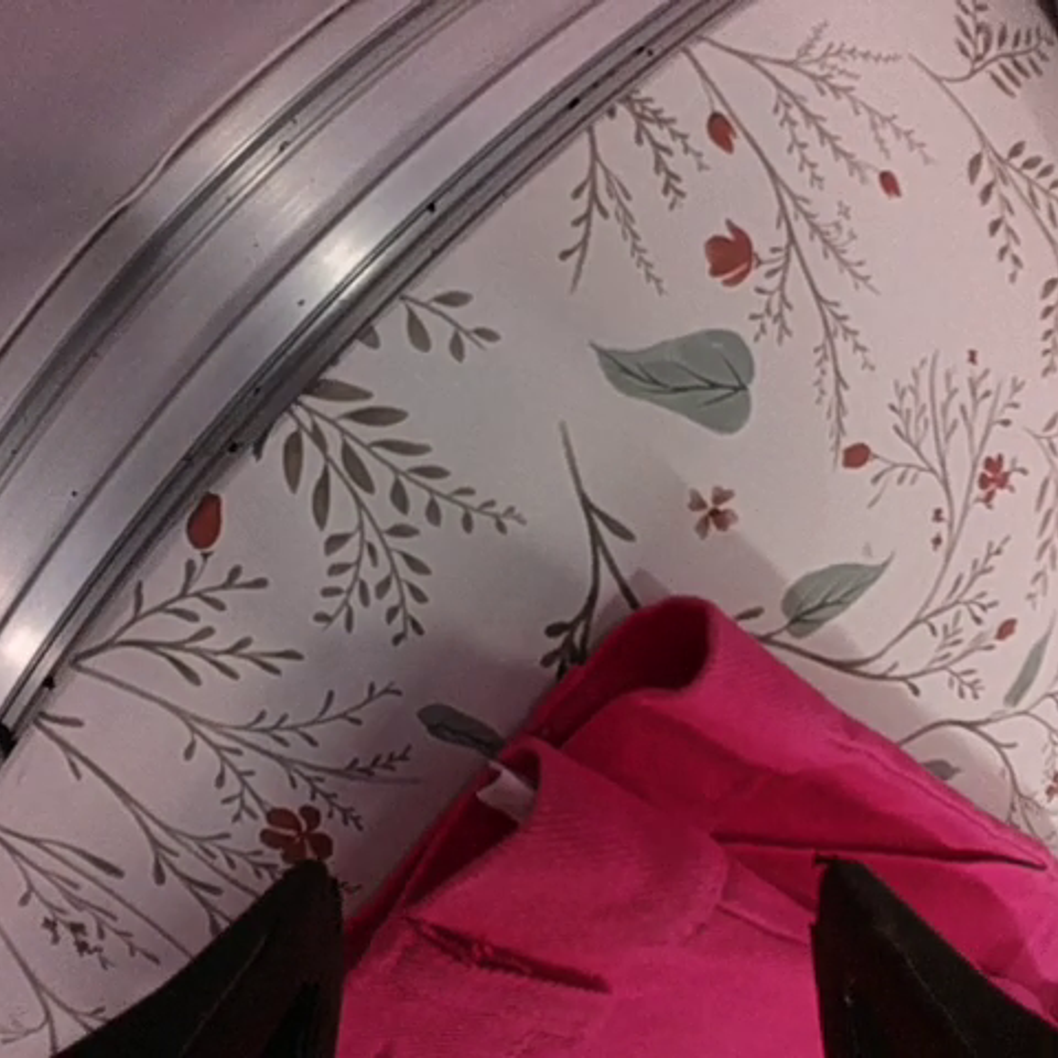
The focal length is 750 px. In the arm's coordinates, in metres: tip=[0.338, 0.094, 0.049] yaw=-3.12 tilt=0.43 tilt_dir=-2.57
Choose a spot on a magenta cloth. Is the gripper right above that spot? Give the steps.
Magenta cloth: pixel (633, 920)
Where the gripper would land: (549, 850)
Offset right in the picture ≈ 0.014 m
Offset up in the picture ≈ -0.017 m
Picture right, in the arm's axes = (cos(yaw), sin(yaw)) = (cos(-3.12), sin(-3.12)) = (-1.000, -0.022)
Picture up, in the arm's axes = (-sin(yaw), cos(yaw)) = (0.022, -1.000)
Move = offset right · picture right + offset up · picture up = 0.014 · (-1.000, -0.022) + (-0.017) · (0.022, -1.000) = (-0.014, 0.017) m
Goal = tip + move = (0.338, 0.094) + (-0.014, 0.017) = (0.324, 0.111) m
Distance to move = √((-0.014)² + 0.017²) = 0.022 m
Lined up (within 0.02 m)? 0.022 ≥ 0.02, so no
